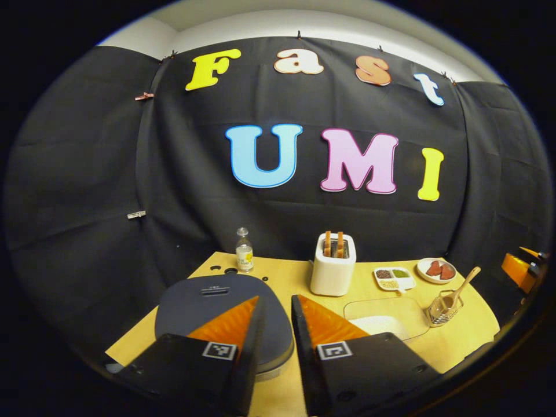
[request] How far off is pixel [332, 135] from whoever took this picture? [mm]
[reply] Somewhere near 694 millimetres.
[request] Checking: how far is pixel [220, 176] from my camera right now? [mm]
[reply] About 787 millimetres from the camera.
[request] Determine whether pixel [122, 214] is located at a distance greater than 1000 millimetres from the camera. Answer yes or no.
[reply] No
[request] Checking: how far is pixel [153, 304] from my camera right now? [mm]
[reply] Around 714 millimetres.
